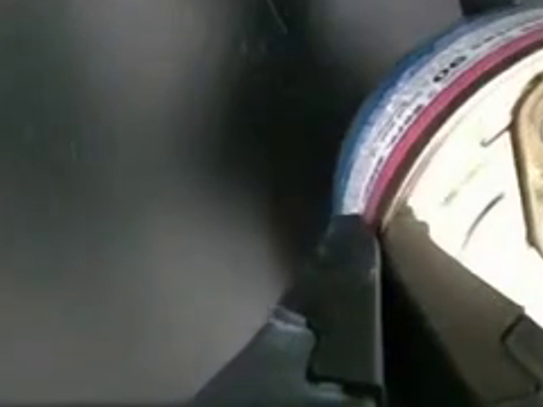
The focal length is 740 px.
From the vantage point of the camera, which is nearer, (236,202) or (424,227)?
(424,227)

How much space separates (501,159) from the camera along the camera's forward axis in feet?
0.347

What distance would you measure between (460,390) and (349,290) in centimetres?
2.0

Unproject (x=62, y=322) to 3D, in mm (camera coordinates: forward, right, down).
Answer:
(184, -51, 28)

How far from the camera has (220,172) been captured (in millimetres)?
189

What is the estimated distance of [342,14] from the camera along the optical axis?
0.625ft

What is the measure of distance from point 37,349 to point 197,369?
41mm

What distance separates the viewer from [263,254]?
0.197 m

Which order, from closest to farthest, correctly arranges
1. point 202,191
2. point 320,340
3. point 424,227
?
point 320,340 < point 424,227 < point 202,191

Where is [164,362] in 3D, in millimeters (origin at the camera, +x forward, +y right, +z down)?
(194, -27, 40)

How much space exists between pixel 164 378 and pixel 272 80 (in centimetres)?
8.2

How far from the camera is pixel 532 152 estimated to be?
0.106 metres

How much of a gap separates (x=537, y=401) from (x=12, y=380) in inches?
6.00

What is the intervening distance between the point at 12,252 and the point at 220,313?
0.054m

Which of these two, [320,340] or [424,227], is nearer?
[320,340]

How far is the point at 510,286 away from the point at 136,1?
11.1cm

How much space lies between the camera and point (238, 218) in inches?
7.60

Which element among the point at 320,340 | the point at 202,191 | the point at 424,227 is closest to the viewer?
the point at 320,340

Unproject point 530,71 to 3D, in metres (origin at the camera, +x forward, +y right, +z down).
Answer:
(0.102, 0.037, -0.019)

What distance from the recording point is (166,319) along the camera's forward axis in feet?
0.631

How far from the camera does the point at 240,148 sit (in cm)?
18.9

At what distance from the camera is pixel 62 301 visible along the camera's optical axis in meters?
0.183

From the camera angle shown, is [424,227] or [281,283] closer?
[424,227]
